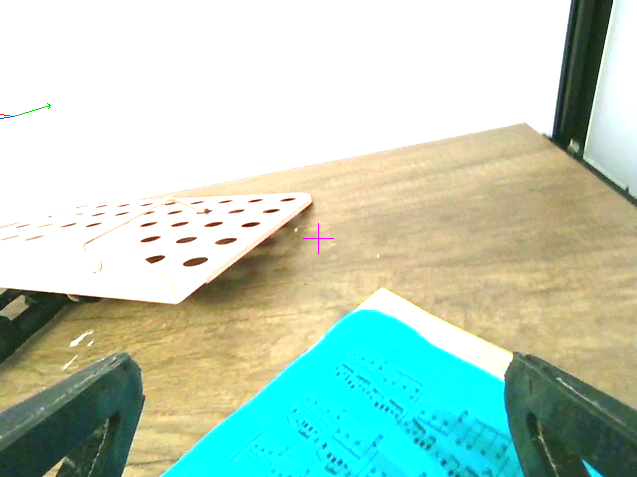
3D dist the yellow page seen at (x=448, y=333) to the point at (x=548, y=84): 397 millimetres.
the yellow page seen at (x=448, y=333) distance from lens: 259 millimetres.
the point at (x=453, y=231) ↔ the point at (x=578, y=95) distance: 279 millimetres.
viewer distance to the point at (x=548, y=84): 484 millimetres.
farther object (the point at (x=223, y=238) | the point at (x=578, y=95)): The point at (x=578, y=95).
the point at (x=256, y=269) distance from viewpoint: 373 millimetres.
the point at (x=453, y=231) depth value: 352 millimetres.
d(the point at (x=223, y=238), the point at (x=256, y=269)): 48 millimetres.
